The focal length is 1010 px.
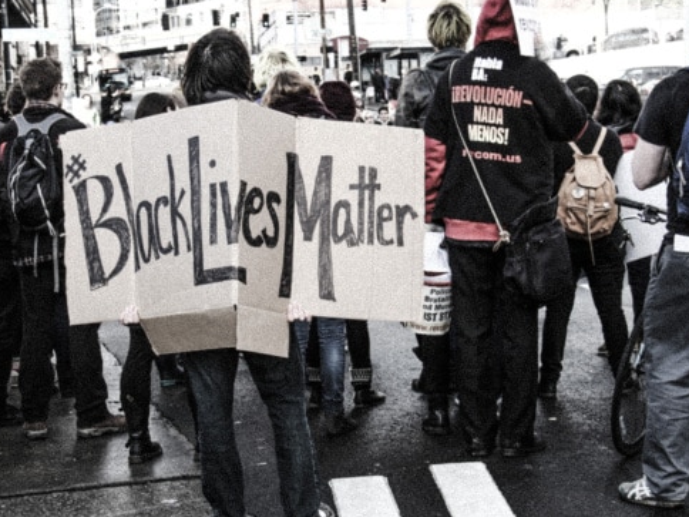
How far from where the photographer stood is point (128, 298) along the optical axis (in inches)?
157

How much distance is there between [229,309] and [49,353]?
2.63 metres

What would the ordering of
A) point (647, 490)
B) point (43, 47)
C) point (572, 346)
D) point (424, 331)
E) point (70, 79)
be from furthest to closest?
1. point (43, 47)
2. point (70, 79)
3. point (572, 346)
4. point (424, 331)
5. point (647, 490)

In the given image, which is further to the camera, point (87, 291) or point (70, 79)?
point (70, 79)

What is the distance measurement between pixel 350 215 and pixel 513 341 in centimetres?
150

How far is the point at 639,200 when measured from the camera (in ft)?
21.0

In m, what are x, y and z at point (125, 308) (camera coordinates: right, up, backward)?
(-0.86, -0.20, -3.97)

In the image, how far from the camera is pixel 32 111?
5.65 metres

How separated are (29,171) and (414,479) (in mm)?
2677

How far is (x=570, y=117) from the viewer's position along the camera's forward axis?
4.94 meters

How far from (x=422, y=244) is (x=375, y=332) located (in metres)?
4.54

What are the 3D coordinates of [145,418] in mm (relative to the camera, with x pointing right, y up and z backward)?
(-1064, -854, -5379)

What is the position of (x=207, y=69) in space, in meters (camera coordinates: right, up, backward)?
(-0.54, 0.75, -4.01)

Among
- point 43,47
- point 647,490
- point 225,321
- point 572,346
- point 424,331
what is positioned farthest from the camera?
point 43,47

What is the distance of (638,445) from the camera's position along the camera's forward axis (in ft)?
17.4

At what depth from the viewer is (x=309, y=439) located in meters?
4.17

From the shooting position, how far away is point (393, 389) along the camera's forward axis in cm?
677

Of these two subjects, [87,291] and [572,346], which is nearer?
[87,291]

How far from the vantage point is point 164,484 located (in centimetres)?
501

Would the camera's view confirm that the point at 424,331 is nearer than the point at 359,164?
No

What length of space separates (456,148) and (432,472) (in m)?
1.64

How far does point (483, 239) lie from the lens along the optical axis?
505 cm

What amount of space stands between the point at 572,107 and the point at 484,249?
81 cm
